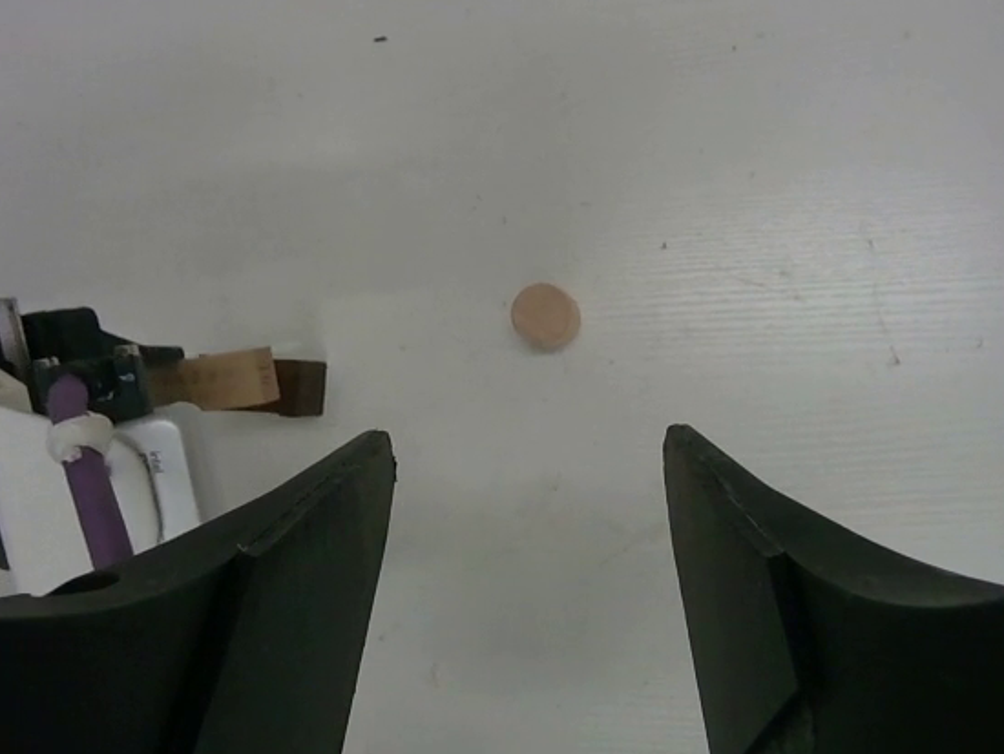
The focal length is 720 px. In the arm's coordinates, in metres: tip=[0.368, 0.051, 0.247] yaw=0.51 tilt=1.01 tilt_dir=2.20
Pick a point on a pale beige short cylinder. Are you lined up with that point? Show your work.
Pale beige short cylinder: at (546, 318)
Going straight down, the gripper lands at: (626, 439)
Offset right in the image ≈ -0.033 m
Offset up in the image ≈ 0.057 m
Image right, in the arm's axes = (cos(yaw), sin(yaw)) = (cos(0.51), sin(0.51)) = (0.873, 0.488)
Image up, in the arm's axes = (-sin(yaw), cos(yaw)) = (-0.488, 0.873)
Move = offset right * image right + offset up * image up = -0.033 * (0.873, 0.488) + 0.057 * (-0.488, 0.873) = (-0.057, 0.034) m
New position = tip + move = (0.368, 0.051) + (-0.057, 0.034) = (0.311, 0.085) m
Length of the move = sqrt((-0.057)^2 + 0.034^2) = 0.066 m
Lined up (within 0.02 m)? 0.066 >= 0.02, so no
